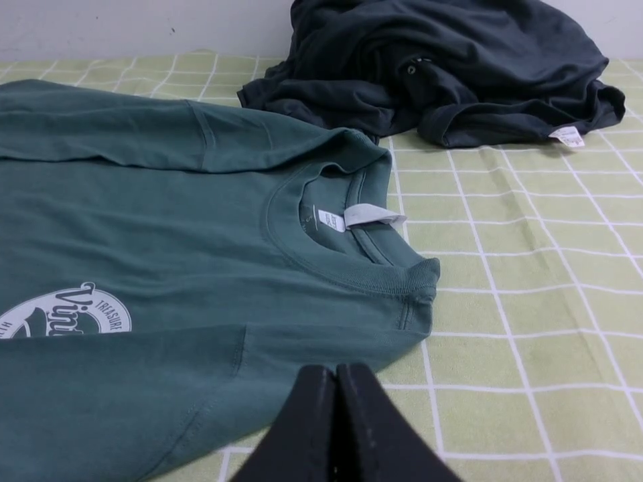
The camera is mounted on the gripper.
the surface at (372, 462) depth estimate - 8.0 cm
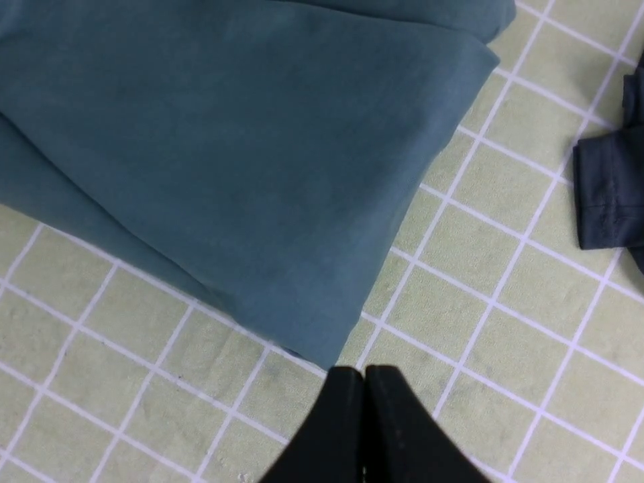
the surface at (108, 174) depth estimate - 30.4 cm
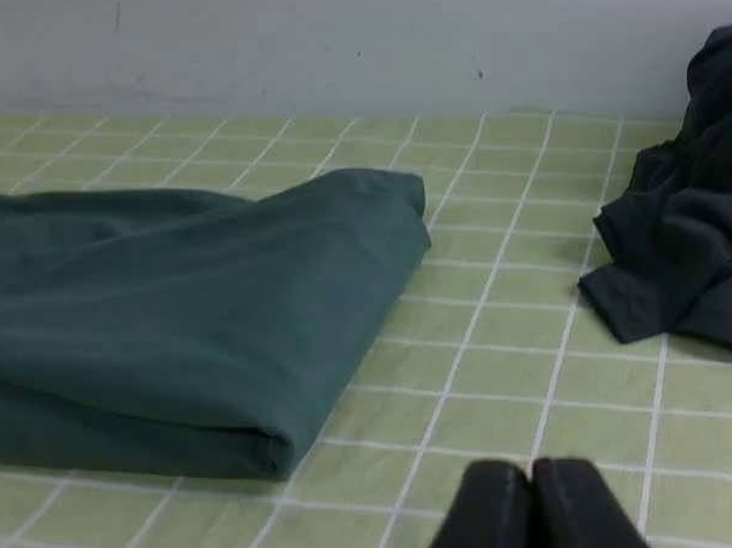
the surface at (494, 541) depth estimate - 9.4 cm
